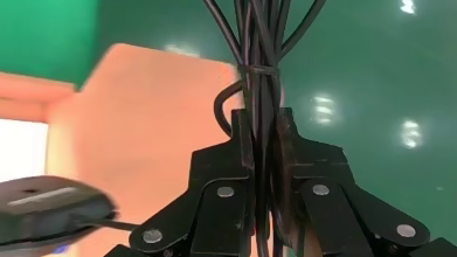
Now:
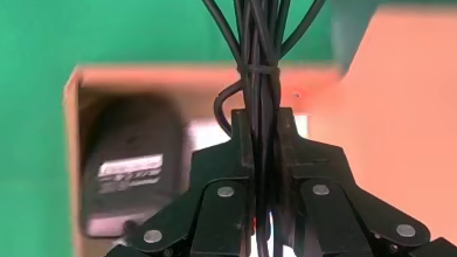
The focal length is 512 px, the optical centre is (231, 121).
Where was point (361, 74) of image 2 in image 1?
[104, 92]
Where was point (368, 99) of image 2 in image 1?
[107, 114]
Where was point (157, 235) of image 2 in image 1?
on the gripper
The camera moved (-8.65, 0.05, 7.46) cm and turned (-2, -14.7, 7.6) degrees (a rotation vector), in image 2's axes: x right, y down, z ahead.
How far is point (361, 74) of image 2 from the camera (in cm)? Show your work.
Same point in image 1: (104, 92)
Lens distortion: small
Without the rotation = (104, 92) rotated by (2, 14.7, -7.6) degrees = (234, 83)
Parallax in x = 234 − 361 = -127 px
Pixels from centre = 234 − 231 = 3 px
Depth = (focal length × move right − pixels from centre × move ahead) / parallax = (512 × (-8.65) − 3 × 7.46) / (-127) = (-4428.8 − 22.38) / (-127) = -4451.18 / (-127) = 35.0 cm
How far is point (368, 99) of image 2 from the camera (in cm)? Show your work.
Same point in image 1: (107, 114)
Lens distortion: small
Without the rotation = (107, 114) rotated by (2, 14.7, -7.6) degrees = (239, 104)
Parallax in x = 239 − 368 = -129 px
Pixels from centre = 239 − 231 = 8 px
Depth = (focal length × move right − pixels from centre × move ahead) / parallax = (512 × (-8.65) − 8 × 7.46) / (-129) = (-4428.8 − 59.68) / (-129) = -4488.48 / (-129) = 34.8 cm
